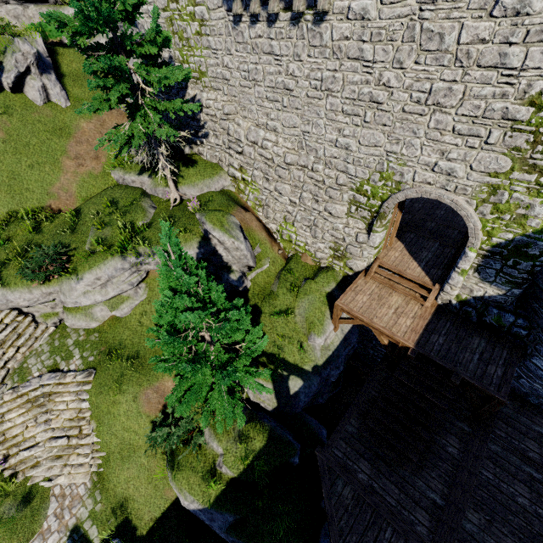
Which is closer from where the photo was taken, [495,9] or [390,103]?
[495,9]

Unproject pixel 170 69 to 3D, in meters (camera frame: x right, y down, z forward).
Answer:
(-3.74, -7.44, 10.02)

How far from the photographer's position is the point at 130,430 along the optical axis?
10.6 meters

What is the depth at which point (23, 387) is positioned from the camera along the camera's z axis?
11.1 m

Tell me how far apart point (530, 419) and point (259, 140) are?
49.1 feet

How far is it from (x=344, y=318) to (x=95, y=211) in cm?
1321

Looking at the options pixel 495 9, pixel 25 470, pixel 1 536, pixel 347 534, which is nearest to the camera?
pixel 495 9

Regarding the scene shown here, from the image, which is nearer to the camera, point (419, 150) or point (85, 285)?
point (419, 150)

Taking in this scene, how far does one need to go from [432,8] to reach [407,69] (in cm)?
120

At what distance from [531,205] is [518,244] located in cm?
126

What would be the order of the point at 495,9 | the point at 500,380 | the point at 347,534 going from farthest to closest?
the point at 500,380 > the point at 347,534 > the point at 495,9

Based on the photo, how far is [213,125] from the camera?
13461 mm

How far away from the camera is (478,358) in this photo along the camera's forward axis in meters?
9.26

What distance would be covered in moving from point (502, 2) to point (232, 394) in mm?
12754

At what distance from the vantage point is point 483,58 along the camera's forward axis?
20.8 feet

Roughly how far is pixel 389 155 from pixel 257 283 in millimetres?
7866

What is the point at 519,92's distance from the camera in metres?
6.27

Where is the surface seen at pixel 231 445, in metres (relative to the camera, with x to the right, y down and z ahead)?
(-1.50, 6.48, 10.09)

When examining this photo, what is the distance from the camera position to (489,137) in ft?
23.2

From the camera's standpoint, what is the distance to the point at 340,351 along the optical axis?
42.1 ft

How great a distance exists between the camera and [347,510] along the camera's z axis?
8398 millimetres

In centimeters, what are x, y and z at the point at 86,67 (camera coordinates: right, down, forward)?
(-588, -647, 861)
